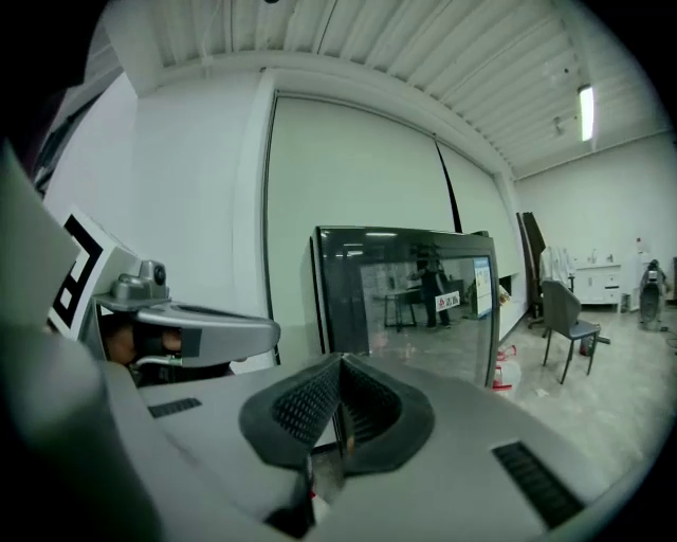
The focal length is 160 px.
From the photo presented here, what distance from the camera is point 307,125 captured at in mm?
918

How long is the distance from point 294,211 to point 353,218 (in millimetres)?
377

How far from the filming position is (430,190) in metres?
1.302

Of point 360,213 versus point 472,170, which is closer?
point 360,213

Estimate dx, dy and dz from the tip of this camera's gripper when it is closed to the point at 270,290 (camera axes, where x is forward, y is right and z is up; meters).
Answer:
(0.702, -0.374, -0.049)

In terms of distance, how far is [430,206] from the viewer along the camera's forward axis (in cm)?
128.4

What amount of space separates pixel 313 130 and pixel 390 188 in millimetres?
730

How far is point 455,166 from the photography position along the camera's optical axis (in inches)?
59.36

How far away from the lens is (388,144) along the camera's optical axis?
1163mm

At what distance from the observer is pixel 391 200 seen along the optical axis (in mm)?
1128

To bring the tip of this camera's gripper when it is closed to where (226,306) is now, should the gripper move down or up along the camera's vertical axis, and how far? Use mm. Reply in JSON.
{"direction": "down", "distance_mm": 110}

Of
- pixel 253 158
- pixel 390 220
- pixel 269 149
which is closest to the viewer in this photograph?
pixel 253 158

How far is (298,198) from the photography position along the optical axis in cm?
88.7

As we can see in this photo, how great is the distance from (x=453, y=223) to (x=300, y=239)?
1.506 m

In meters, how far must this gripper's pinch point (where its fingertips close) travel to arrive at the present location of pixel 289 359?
0.892

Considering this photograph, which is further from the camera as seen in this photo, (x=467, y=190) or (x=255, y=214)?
(x=467, y=190)

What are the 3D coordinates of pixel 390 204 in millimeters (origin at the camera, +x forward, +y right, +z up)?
(1122, 371, 503)

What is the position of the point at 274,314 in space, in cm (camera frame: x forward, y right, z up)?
(80.2, -35.8, -23.2)

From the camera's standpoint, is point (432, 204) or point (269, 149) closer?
point (269, 149)

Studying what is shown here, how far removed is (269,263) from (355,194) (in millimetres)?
715

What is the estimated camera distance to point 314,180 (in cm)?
92.5

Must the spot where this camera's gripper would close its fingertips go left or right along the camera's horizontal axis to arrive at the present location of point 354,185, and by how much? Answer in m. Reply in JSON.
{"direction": "right", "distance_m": 0.099}

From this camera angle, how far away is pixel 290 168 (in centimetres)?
87.3

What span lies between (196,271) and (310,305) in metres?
0.618

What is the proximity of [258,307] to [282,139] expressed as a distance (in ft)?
3.521

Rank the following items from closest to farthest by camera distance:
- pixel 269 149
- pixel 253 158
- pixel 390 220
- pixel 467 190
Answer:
pixel 253 158 < pixel 269 149 < pixel 390 220 < pixel 467 190

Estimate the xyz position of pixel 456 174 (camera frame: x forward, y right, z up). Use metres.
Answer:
(1.490, 1.375, 1.168)
